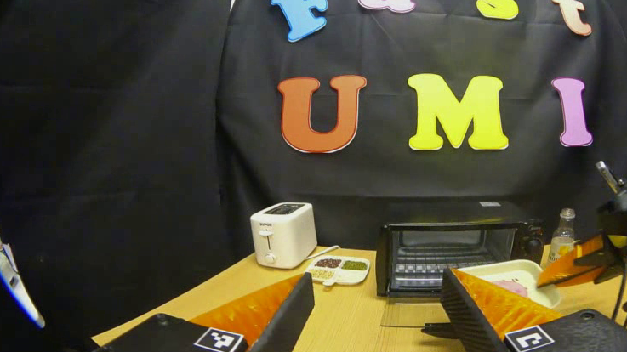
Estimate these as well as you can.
Guess how far pixel 299,103 is from the lens. Give it in m. Return JSON.
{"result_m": 0.882}
Pixel 561,172 from pixel 282,264, distance? Give it in m. Return JSON.
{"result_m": 0.911}
Need depth of pixel 282,264 from the camera. Give it in m. Return JSON.
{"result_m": 0.658}
